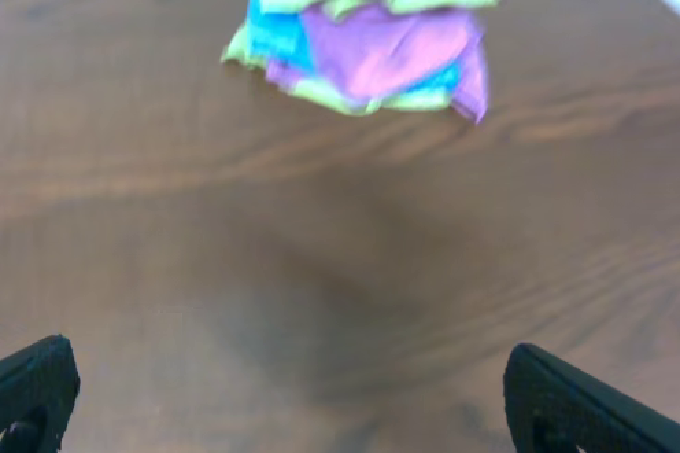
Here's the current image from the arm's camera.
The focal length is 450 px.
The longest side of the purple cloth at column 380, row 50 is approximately 5.0 inches.
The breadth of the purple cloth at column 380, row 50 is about 2.4 inches.
